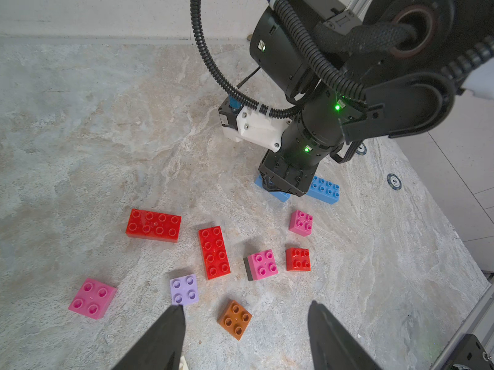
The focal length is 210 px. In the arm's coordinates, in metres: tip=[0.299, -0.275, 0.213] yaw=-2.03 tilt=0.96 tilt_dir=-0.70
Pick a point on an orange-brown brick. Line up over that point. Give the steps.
Orange-brown brick: at (235, 319)
Spot straight below the gripper: (198, 304)
Gap right in the image ≈ 0.044 m
Gap up in the image ≈ -0.015 m
Image right, in the arm's axes = (cos(yaw), sin(yaw)) = (cos(-2.03), sin(-2.03)) = (-0.443, -0.896)
Image up, in the arm's axes = (-sin(yaw), cos(yaw)) = (0.896, -0.443)
Move = gap right × image right + gap up × image up = 0.044 × (-0.443, -0.896) + (-0.015) × (0.896, -0.443) = (-0.033, -0.033) m
Goal = tip + move = (0.299, -0.275) + (-0.033, -0.033) = (0.266, -0.308) m
Distance to move = √((-0.033)² + (-0.033)²) = 0.047 m
Lined up to begin with (within 0.02 m)? 0.047 ≥ 0.02, so no
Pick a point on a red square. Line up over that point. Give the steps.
Red square: at (298, 259)
Spot straight below the gripper: (198, 304)
Gap right in the image ≈ 0.142 m
Gap up in the image ≈ 0.057 m
Image right, in the arm's axes = (cos(yaw), sin(yaw)) = (cos(-2.03), sin(-2.03)) = (-0.443, -0.896)
Image up, in the arm's axes = (-sin(yaw), cos(yaw)) = (0.896, -0.443)
Move = gap right × image right + gap up × image up = 0.142 × (-0.443, -0.896) + 0.057 × (0.896, -0.443) = (-0.012, -0.152) m
Goal = tip + move = (0.299, -0.275) + (-0.012, -0.152) = (0.287, -0.427) m
Distance to move = √((-0.012)² + (-0.152)²) = 0.152 m
Lined up to begin with (within 0.02 m)? 0.152 ≥ 0.02, so no
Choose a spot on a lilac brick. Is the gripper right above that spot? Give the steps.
Lilac brick: at (184, 289)
Spot straight below the gripper: (198, 304)
Gap right in the image ≈ -0.021 m
Gap up in the image ≈ 0.016 m
Image right, in the arm's axes = (cos(yaw), sin(yaw)) = (cos(-2.03), sin(-2.03)) = (-0.443, -0.896)
Image up, in the arm's axes = (-sin(yaw), cos(yaw)) = (0.896, -0.443)
Move = gap right × image right + gap up × image up = -0.021 × (-0.443, -0.896) + 0.016 × (0.896, -0.443) = (0.024, 0.012) m
Goal = tip + move = (0.299, -0.275) + (0.024, 0.012) = (0.323, -0.263) m
Distance to move = √(0.024² + 0.012²) = 0.027 m
Lined up (within 0.02 m)? 0.027 ≥ 0.02, so no
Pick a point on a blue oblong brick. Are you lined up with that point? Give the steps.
Blue oblong brick: at (324, 190)
Spot straight below the gripper: (198, 304)
Gap right in the image ≈ 0.202 m
Gap up in the image ≈ 0.171 m
Image right, in the arm's axes = (cos(yaw), sin(yaw)) = (cos(-2.03), sin(-2.03)) = (-0.443, -0.896)
Image up, in the arm's axes = (-sin(yaw), cos(yaw)) = (0.896, -0.443)
Move = gap right × image right + gap up × image up = 0.202 × (-0.443, -0.896) + 0.171 × (0.896, -0.443) = (0.064, -0.257) m
Goal = tip + move = (0.299, -0.275) + (0.064, -0.257) = (0.363, -0.532) m
Distance to move = √(0.064² + (-0.257)²) = 0.265 m
Lined up (within 0.02 m)? 0.265 ≥ 0.02, so no
